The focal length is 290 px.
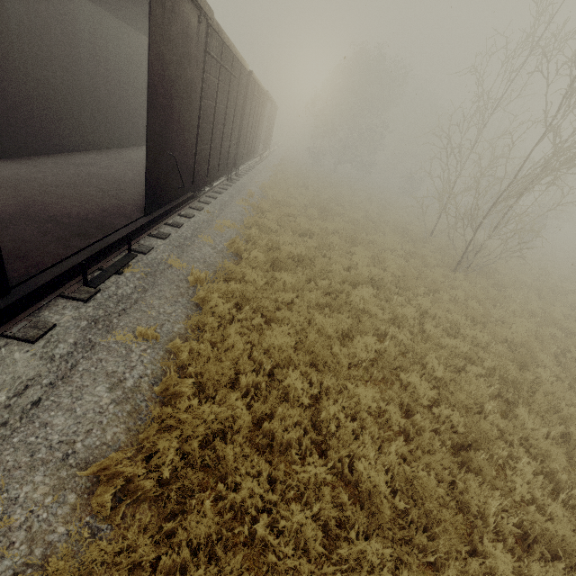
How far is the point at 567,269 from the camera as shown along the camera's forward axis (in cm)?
1956

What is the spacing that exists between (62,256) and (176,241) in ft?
14.0

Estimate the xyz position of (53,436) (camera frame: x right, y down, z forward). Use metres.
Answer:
(-2.47, 1.56, 3.04)

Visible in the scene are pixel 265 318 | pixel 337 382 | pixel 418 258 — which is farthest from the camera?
pixel 418 258

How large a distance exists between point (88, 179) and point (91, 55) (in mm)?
4076

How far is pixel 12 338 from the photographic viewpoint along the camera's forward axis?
3.73m

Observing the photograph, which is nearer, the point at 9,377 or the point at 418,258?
the point at 9,377

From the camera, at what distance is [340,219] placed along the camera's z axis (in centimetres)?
1573

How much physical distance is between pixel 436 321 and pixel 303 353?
4.99 metres

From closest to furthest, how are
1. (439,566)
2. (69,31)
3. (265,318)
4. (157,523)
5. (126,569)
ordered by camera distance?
(126,569), (157,523), (439,566), (265,318), (69,31)

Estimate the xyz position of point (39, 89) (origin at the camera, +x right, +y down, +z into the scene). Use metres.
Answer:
(-5.38, -4.29, 6.22)

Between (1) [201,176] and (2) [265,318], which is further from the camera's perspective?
(1) [201,176]

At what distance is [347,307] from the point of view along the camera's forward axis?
24.2 feet

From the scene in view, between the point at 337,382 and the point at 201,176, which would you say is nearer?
the point at 337,382

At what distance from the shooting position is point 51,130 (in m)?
6.79

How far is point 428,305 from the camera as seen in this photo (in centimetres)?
840

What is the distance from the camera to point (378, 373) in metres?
6.01

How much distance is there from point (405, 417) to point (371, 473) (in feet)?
7.14

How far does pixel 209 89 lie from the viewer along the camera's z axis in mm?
6887

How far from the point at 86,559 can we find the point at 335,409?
10.00ft

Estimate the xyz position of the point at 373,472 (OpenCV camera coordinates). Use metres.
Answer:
(1.04, 2.26, 3.53)

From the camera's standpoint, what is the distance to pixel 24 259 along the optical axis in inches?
125

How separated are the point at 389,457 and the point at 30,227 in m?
5.78
